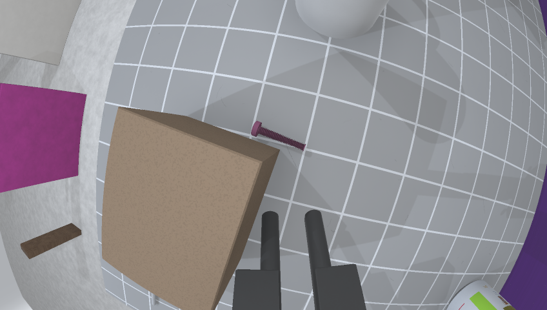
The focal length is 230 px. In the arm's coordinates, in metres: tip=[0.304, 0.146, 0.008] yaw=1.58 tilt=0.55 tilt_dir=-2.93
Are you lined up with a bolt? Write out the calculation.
Bolt: at (275, 135)
Going straight down, the gripper lands at: (293, 198)
Error right in the image ≈ -0.013 m
Error up in the image ≈ 0.048 m
Image right, in the arm's axes = (cos(yaw), sin(yaw)) = (cos(1.58), sin(1.58)) = (-0.009, 1.000)
Image up, in the arm's axes = (-sin(yaw), cos(yaw)) = (-1.000, -0.009)
Move = error right × image right + error up × image up = -0.013 × (-0.009, 1.000) + 0.048 × (-1.000, -0.009) = (-0.048, -0.013) m
Target = tip + move = (0.304, 0.146) + (-0.048, -0.013) = (0.256, 0.133) m
Length of the move = √((-0.048)² + (-0.013)²) = 0.050 m
Lined up (within 0.02 m)? 0.050 ≥ 0.02, so no
